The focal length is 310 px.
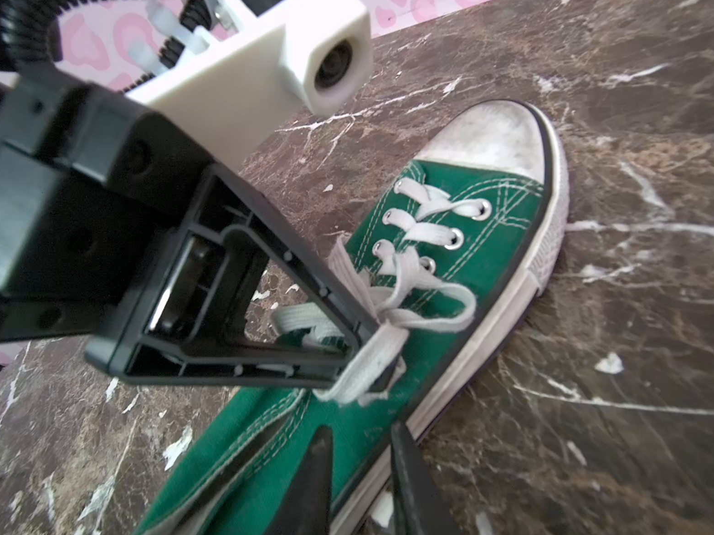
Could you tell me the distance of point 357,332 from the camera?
9.9cm

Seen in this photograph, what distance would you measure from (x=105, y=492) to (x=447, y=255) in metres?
0.26

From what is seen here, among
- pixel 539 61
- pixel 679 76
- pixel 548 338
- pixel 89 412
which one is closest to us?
pixel 548 338

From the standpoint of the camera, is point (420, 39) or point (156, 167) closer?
point (156, 167)

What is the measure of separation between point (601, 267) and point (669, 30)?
0.583ft

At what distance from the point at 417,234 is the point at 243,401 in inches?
3.94

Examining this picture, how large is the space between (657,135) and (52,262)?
0.25m

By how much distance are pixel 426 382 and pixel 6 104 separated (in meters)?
0.13

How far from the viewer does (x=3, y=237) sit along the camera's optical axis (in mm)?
67

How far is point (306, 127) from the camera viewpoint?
395 millimetres

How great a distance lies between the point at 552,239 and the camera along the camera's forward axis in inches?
5.13

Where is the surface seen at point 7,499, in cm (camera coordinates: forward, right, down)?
(24.9, -28.0, 17.4)

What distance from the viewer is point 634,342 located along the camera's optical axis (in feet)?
0.37

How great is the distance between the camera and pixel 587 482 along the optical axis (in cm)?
9.8

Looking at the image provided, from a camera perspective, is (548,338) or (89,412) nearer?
(548,338)

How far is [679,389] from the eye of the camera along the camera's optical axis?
10.0 cm

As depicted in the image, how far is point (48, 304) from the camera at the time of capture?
0.254 feet

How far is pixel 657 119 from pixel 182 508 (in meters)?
0.27

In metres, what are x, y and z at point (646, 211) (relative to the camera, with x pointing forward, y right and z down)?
(0.137, 0.131, -0.024)

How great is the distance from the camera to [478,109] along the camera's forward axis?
0.545 feet

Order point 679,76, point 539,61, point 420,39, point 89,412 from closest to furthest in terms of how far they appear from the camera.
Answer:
point 679,76 < point 539,61 < point 89,412 < point 420,39

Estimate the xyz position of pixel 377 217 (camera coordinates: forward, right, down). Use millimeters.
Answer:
(166, 11, -25)
